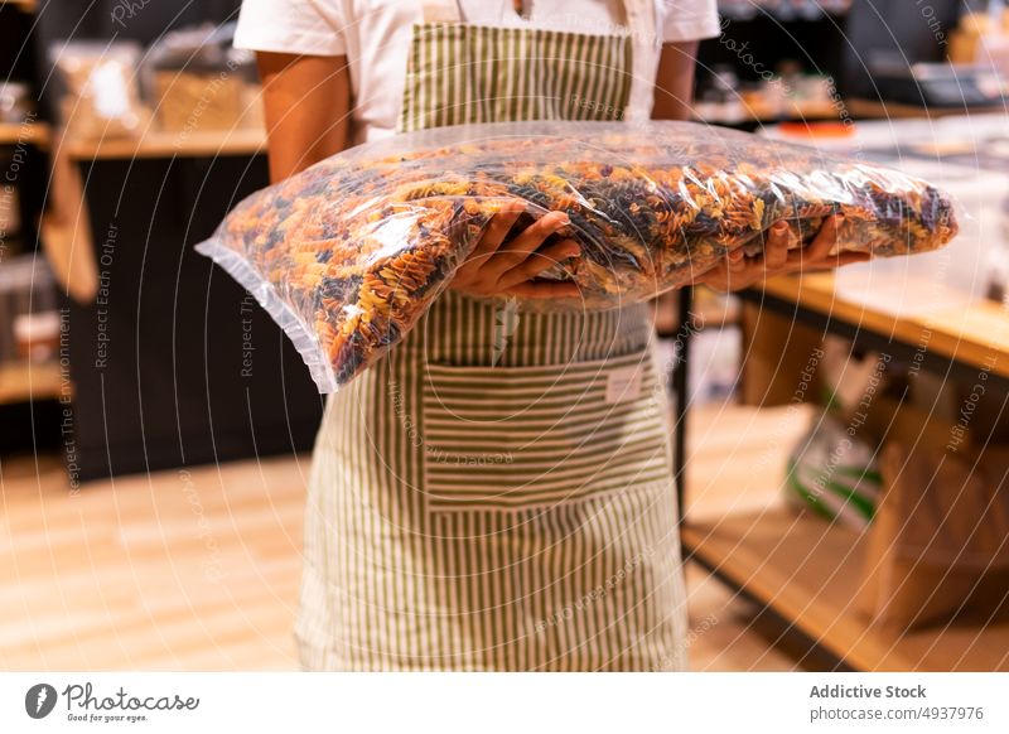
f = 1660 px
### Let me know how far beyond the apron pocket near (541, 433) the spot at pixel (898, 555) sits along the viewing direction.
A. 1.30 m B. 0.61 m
B

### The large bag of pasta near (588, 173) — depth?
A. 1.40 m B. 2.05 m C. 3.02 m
A

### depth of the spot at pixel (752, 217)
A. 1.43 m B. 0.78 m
A

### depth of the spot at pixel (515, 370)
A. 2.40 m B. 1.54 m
B

